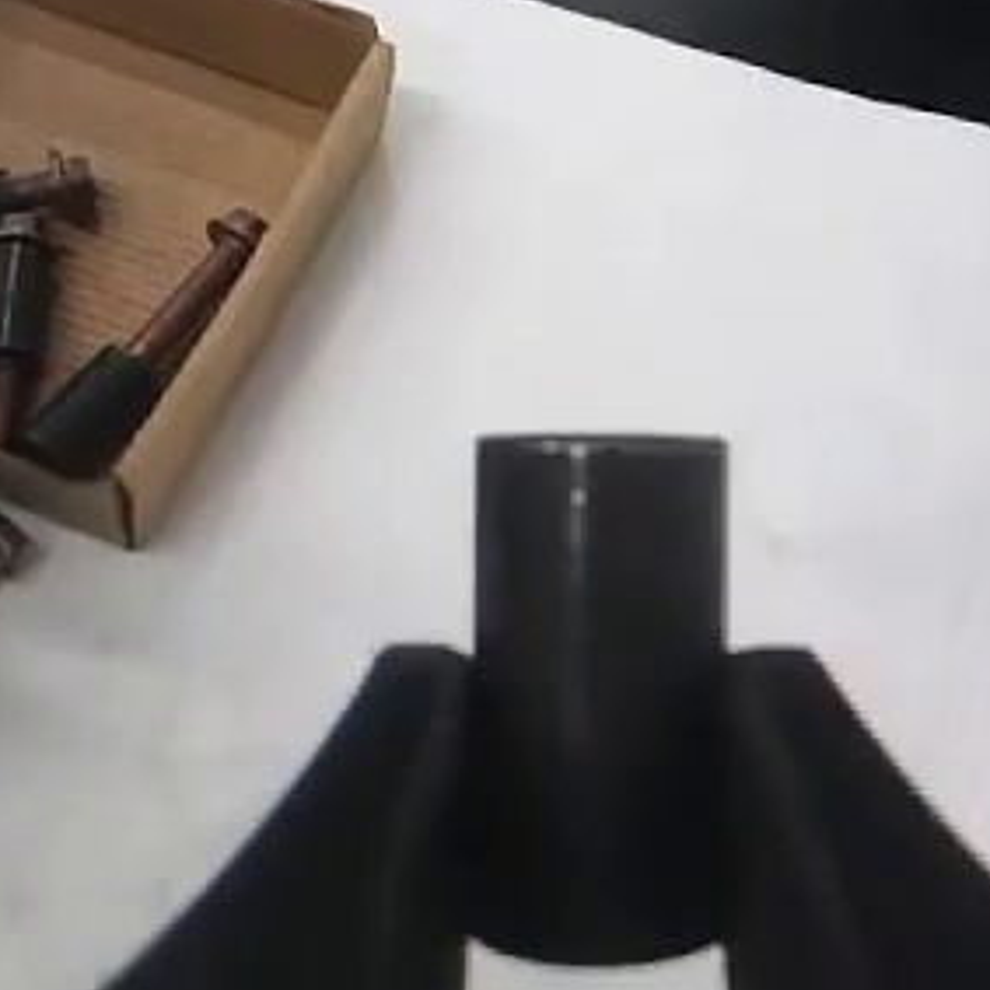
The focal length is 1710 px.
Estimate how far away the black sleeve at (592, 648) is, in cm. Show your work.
Actual span ≈ 3.4 cm
Endpoints: (592, 435), (592, 963)
Span in pixels = 963 - 435 = 528 px
Distance from the camera = focal length * actual span / span in pixels = 1710 * 3.4 / 528 = 11.0 cm
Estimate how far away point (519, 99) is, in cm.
52.6
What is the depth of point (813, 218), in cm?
51.3
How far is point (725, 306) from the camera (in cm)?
49.4
